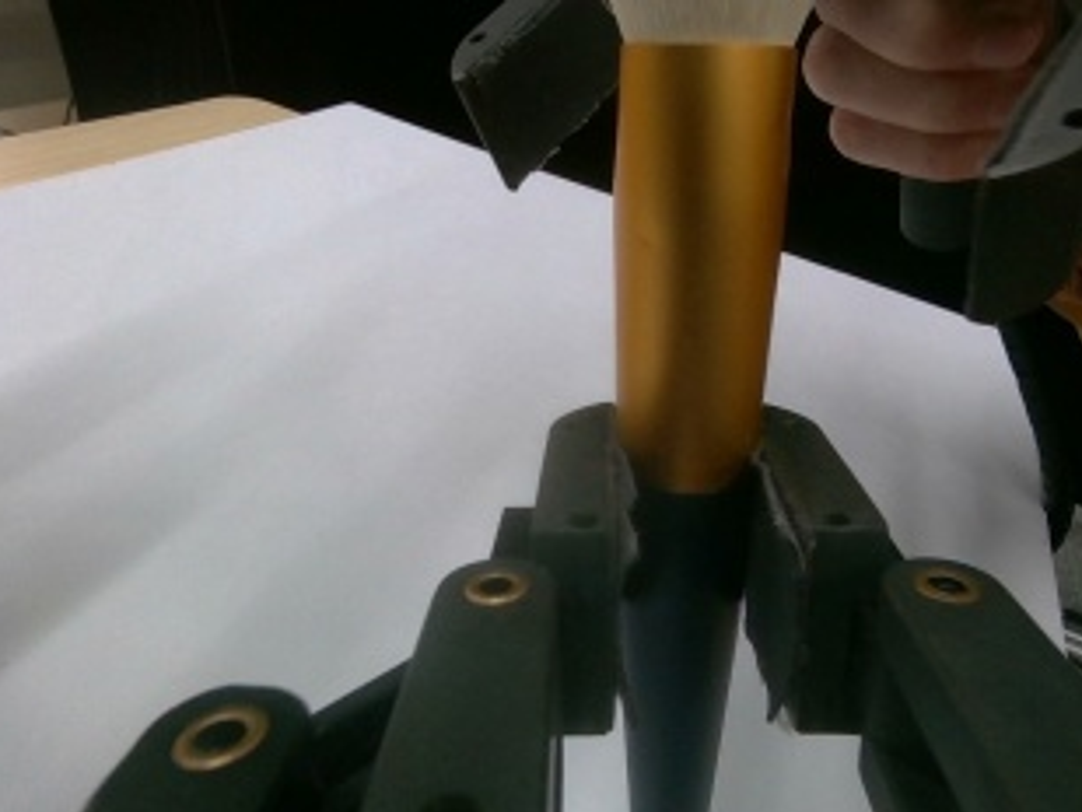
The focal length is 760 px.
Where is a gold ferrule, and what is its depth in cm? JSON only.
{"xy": [705, 92], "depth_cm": 7.1}
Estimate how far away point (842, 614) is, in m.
0.074
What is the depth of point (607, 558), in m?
0.075
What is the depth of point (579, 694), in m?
0.078
